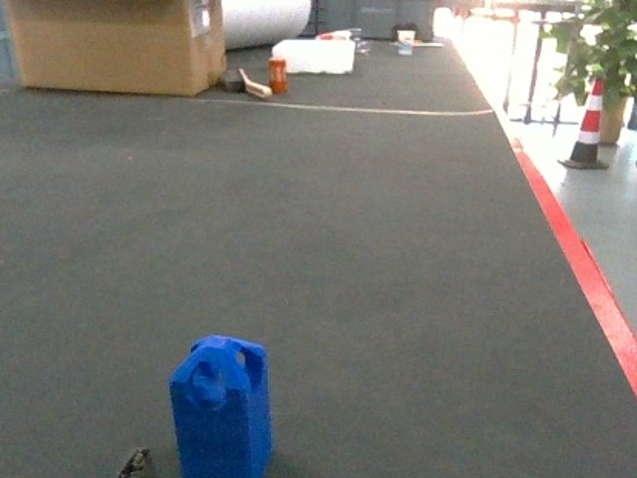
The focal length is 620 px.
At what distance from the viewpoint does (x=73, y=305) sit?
58.3 cm

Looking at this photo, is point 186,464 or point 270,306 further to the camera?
point 270,306

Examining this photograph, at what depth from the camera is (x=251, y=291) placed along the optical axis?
0.613m

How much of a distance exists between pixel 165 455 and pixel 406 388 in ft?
0.602

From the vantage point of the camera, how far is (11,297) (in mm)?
595

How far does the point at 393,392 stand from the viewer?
0.455 m

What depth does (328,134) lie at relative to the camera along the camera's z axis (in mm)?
1218

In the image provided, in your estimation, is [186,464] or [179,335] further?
[179,335]

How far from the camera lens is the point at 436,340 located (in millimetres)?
527

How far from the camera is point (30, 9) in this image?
5.068 ft

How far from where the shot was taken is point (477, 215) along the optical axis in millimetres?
830

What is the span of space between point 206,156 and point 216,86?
0.678 meters

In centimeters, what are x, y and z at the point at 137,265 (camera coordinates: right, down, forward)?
(-19.3, 2.9, 66.7)

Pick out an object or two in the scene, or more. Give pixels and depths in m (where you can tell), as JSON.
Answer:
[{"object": "worktop", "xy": [346, 254], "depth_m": 0.701}, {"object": "traffic cone", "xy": [591, 123]}]

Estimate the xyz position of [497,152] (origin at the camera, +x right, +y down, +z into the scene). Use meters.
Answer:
(0.324, -0.154, 1.113)

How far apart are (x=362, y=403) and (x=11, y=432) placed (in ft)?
0.798

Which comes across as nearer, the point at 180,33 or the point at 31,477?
the point at 31,477

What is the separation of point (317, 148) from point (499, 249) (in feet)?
1.586
